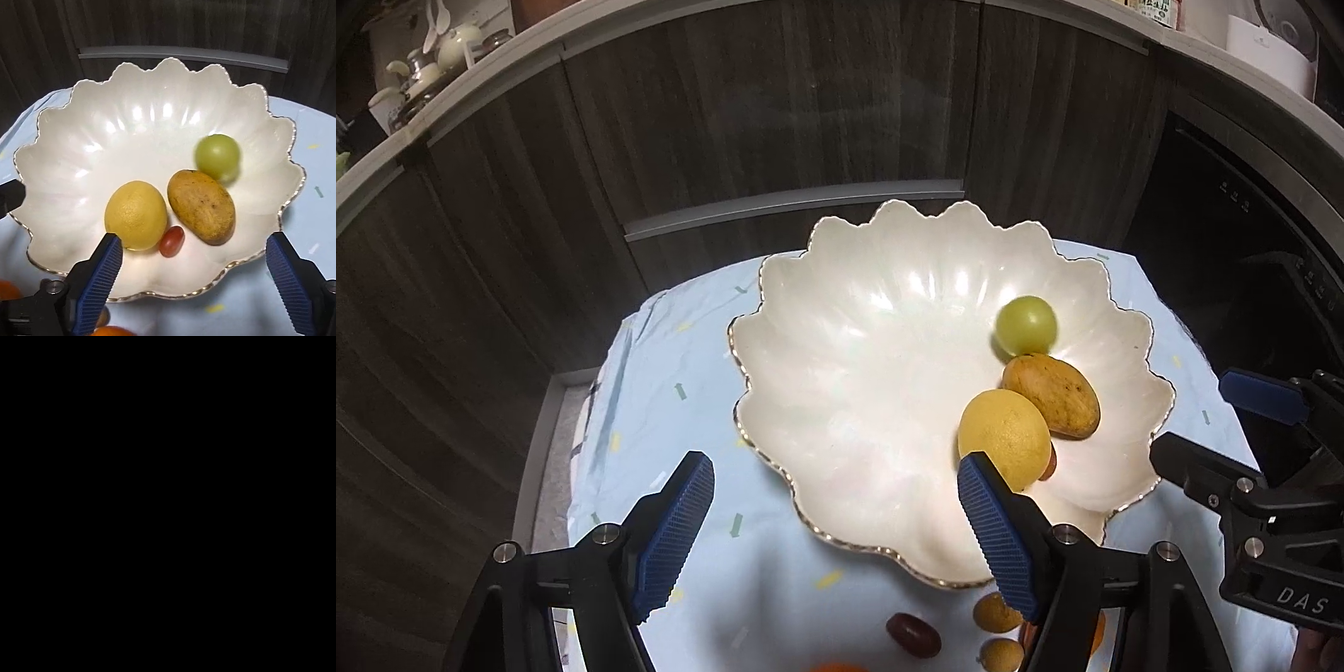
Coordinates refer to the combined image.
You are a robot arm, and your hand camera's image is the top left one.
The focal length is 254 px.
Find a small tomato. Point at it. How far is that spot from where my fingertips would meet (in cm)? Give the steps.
Where the fingertips would meet: pixel (195, 239), depth ≈ 12.9 cm
Small tomato: pixel (172, 241), depth ≈ 21.6 cm
Forward = object depth - fingertip depth = 21.6 - 12.9 = 8.7 cm
Right of the fingertips ≈ -2.0 cm
Down from the fingertips ≈ 2.7 cm
Straight-line distance = sqrt(forward^2 + right^2 + down^2) = sqrt(8.7^2 + (-2.0)^2 + 2.7^2) = 9.3 cm
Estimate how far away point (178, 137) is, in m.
0.310
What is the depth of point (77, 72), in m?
0.694
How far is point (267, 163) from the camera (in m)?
0.244
